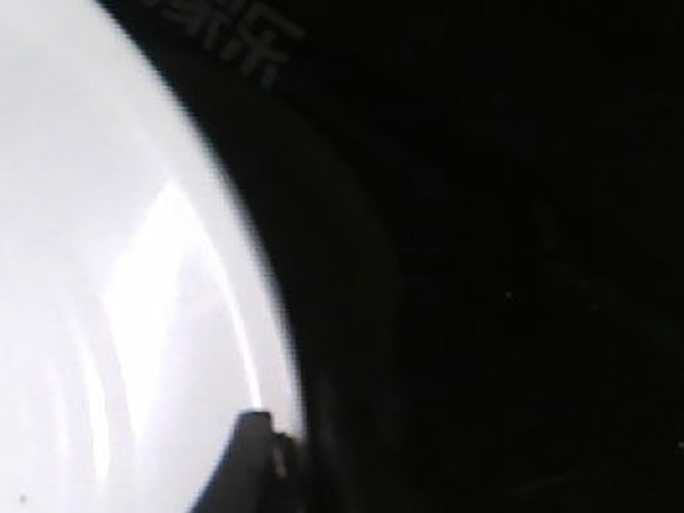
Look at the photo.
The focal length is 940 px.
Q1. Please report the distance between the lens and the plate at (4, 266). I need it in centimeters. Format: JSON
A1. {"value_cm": 14.6}

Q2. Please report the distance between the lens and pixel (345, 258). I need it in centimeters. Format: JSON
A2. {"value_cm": 16.4}

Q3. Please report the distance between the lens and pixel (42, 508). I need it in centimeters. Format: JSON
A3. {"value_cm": 14.7}

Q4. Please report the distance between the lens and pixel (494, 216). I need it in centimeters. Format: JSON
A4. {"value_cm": 19.3}

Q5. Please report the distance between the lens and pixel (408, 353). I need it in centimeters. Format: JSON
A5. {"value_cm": 19.1}

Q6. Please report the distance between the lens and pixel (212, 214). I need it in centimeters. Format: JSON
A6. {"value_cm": 13.0}

